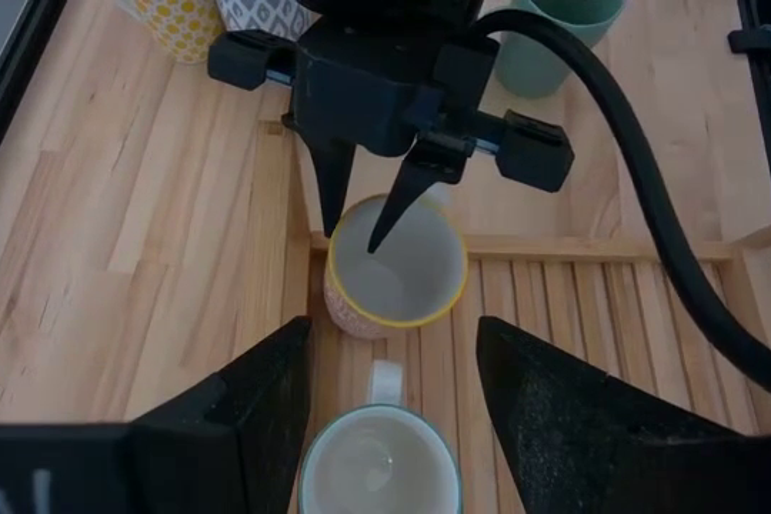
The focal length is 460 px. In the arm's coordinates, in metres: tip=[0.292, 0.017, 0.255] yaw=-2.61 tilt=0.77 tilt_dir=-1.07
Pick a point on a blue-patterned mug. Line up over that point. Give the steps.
Blue-patterned mug: pixel (380, 457)
Spot straight below the gripper: (374, 414)
Offset right in the image ≈ 0.003 m
Offset up in the image ≈ -0.022 m
Image right, in the arm's axes = (cos(yaw), sin(yaw)) = (cos(-2.61), sin(-2.61)) = (-0.862, -0.507)
Image up, in the arm's axes = (-sin(yaw), cos(yaw)) = (0.507, -0.862)
Move = offset right · image right + offset up · image up = 0.003 · (-0.862, -0.507) + (-0.022) · (0.507, -0.862) = (-0.014, 0.017) m
Target = tip + move = (0.292, 0.017) + (-0.014, 0.017) = (0.278, 0.034) m
Distance to move = √((-0.014)² + 0.017²) = 0.022 m
Lined up to begin with (within 0.02 m)? 0.022 ≥ 0.02, so no
